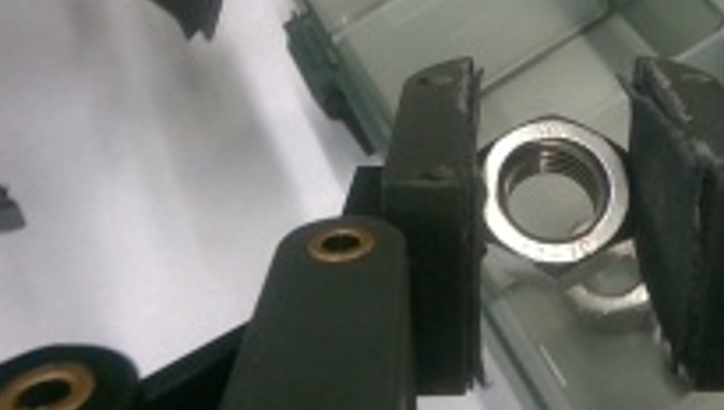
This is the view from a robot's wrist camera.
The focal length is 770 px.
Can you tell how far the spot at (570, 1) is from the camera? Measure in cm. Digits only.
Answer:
17.6
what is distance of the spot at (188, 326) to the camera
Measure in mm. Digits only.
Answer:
194
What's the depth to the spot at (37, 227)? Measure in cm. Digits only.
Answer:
23.0
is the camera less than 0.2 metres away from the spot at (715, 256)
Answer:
yes
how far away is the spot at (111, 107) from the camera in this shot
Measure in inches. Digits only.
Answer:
9.5
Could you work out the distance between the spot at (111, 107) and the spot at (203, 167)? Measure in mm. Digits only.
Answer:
44
